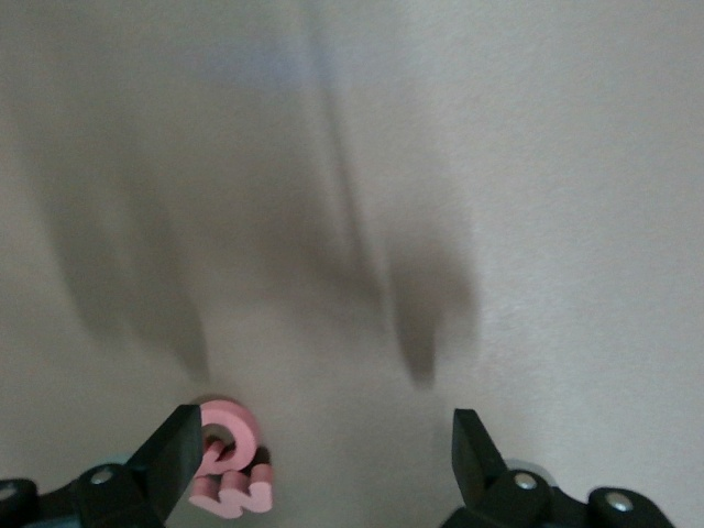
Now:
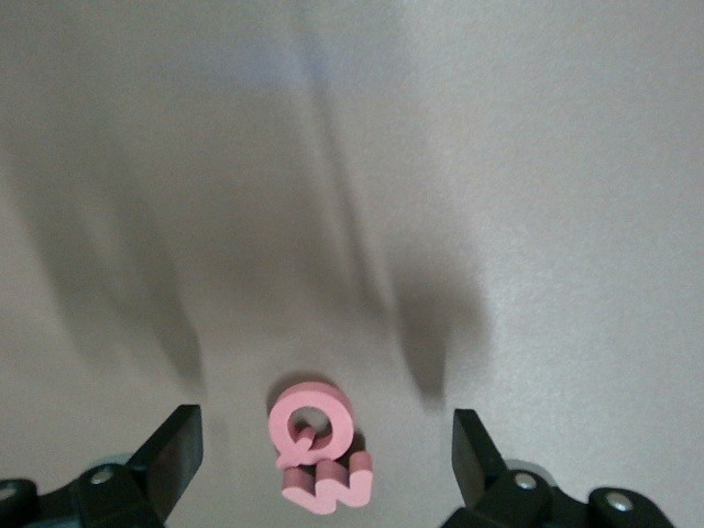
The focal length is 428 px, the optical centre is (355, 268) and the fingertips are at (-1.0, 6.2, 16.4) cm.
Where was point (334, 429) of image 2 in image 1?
[238, 445]
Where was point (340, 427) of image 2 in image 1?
[245, 443]
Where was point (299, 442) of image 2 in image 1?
[207, 454]
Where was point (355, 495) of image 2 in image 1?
[258, 503]
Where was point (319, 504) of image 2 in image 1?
[225, 510]
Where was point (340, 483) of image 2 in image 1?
[241, 492]
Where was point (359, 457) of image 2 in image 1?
[259, 469]
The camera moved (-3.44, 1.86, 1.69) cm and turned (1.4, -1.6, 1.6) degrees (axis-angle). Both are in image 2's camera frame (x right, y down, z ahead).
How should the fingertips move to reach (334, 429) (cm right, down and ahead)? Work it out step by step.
In image 1: (238, 445)
Lens distortion: small
With the camera's turn undone = (238, 445) rotated by (-1.4, 1.6, -1.6) degrees = (255, 459)
Shift in x = 255 - 334 = -79 px
Pixels from centre = 255 - 355 = -100 px
Depth = (focal length · move right - pixels from centre · move ahead) / shift = (428 · (-3.44) - (-100) · 1.69) / (-79) = (-1472.32 - (-169)) / (-79) = -1303.32 / (-79) = 16.5 cm
Right of the camera = (x - centre x) · depth / focal length = (334 - 355) · 16.5 / 428 = -0.8 cm
Down from the camera = (y - centre y) · depth / focal length = (429 - 268) · 16.5 / 428 = 6.2 cm
Offset = (right, down, depth) - fingertips = (-0.8, 6.2, 16.5) - (-1.0, 6.2, 16.4) = (0.2, 0.0, 0.1) cm
Between the fingers? yes
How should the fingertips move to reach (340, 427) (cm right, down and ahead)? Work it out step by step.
In image 1: (245, 443)
Lens distortion: small
With the camera's turn undone = (245, 443) rotated by (-1.4, 1.6, -1.6) degrees = (262, 457)
Shift in x = 262 - 340 = -78 px
Pixels from centre = 262 - 355 = -93 px
Depth = (focal length · move right - pixels from centre · move ahead) / shift = (428 · (-3.44) - (-93) · 1.69) / (-78) = (-1472.32 - (-157.17)) / (-78) = -1315.15 / (-78) = 16.9 cm
Right of the camera = (x - centre x) · depth / focal length = (340 - 355) · 16.9 / 428 = -0.6 cm
Down from the camera = (y - centre y) · depth / focal length = (427 - 268) · 16.9 / 428 = 6.3 cm
Offset = (right, down, depth) - fingertips = (-0.6, 6.3, 16.9) - (-1.0, 6.2, 16.4) = (0.4, 0.1, 0.5) cm
Between the fingers? yes
